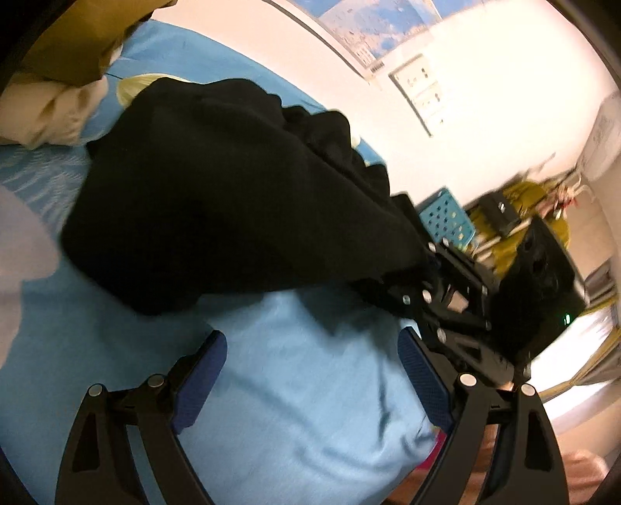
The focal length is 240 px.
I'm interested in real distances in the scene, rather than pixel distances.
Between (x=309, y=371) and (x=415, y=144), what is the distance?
23.48 inches

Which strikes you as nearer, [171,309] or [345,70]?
[171,309]

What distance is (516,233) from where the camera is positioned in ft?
2.633

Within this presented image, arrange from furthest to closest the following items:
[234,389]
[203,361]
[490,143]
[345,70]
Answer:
[490,143] → [345,70] → [234,389] → [203,361]

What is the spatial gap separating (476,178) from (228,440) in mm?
1062

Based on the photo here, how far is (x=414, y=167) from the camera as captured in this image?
0.605 meters

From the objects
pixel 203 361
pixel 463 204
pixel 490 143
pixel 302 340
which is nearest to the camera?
pixel 203 361

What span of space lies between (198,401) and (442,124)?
26.23 inches

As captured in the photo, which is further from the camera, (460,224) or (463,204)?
(463,204)

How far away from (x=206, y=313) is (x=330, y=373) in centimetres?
9.5

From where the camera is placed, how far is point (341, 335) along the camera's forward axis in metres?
0.184

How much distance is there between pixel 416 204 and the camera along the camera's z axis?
83.0cm

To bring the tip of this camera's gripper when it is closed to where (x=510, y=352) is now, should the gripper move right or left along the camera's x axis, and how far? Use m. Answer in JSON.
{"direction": "right", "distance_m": 0.128}

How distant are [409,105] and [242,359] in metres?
0.534

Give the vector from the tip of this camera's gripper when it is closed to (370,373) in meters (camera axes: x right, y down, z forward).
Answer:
(0.050, 0.055, 0.056)

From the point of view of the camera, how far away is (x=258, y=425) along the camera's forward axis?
4.02 inches

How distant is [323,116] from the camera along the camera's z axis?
0.667ft

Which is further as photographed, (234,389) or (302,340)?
(302,340)

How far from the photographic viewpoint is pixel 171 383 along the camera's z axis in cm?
6.5

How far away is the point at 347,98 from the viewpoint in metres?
0.357

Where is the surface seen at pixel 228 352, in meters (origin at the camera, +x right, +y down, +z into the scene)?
(-0.042, 0.043, 0.111)

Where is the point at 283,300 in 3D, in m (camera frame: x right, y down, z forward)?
(-0.019, 0.021, 0.156)

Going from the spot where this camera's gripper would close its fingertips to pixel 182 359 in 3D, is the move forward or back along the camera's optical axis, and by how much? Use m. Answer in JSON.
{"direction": "back", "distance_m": 0.052}

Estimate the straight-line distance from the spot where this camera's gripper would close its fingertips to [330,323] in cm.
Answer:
5.4

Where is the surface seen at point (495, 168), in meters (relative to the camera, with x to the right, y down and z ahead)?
(0.749, -0.409, 0.699)

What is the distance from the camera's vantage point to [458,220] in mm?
724
